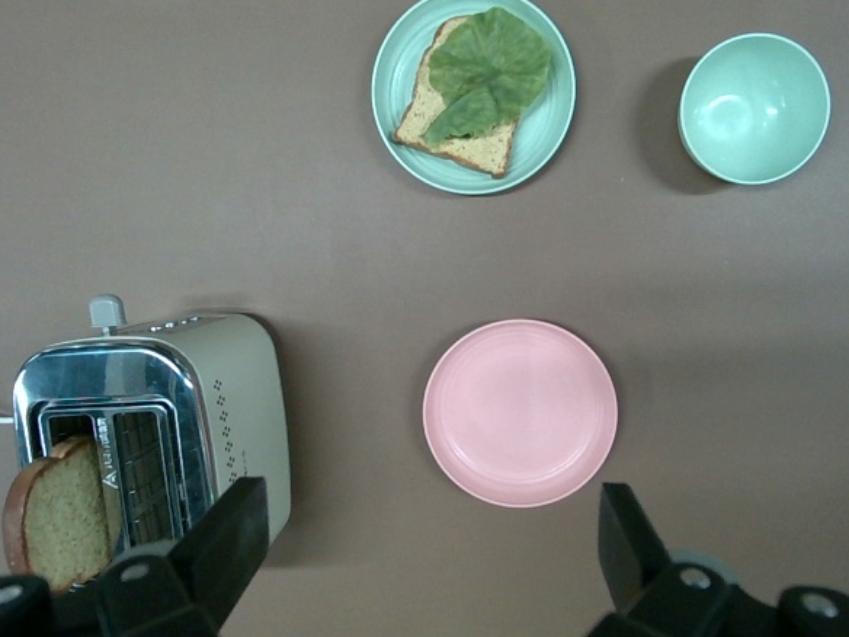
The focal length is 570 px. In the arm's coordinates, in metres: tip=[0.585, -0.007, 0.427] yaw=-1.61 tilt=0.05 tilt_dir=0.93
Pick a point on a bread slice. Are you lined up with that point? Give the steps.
Bread slice: pixel (486, 154)
Where the gripper would land: (477, 335)
Offset right in the picture ≈ 0.013 m
Offset up in the picture ≈ 0.179 m
Picture right, in the arm's axes = (cos(yaw), sin(yaw)) = (cos(-1.61), sin(-1.61)) = (-0.039, -0.999)
Picture up, in the arm's axes = (-sin(yaw), cos(yaw)) = (0.999, -0.039)
Move = offset right × picture right + offset up × picture up = 0.013 × (-0.039, -0.999) + 0.179 × (0.999, -0.039) = (0.178, -0.020) m
Goal = tip + move = (0.585, -0.007) + (0.178, -0.020) = (0.763, -0.027) m
Distance to move = √(0.178² + (-0.020)²) = 0.179 m
Lined up (within 0.02 m)? 0.179 ≥ 0.02, so no
